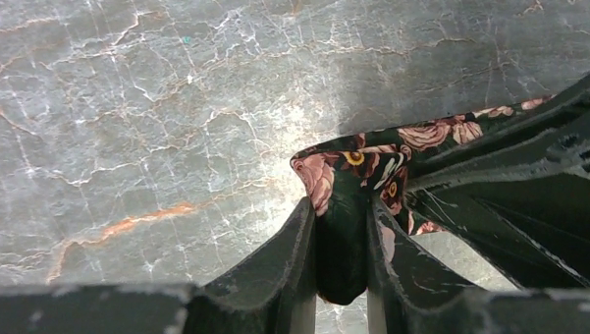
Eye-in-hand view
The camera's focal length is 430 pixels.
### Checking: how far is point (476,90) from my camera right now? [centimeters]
around 18.5 centimeters

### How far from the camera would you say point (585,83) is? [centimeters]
around 11.4 centimeters

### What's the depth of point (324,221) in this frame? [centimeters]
around 12.2 centimeters

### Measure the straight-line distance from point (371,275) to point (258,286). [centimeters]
around 4.3 centimeters

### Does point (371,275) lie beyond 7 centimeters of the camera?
yes

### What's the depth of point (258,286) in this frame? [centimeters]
around 8.0 centimeters

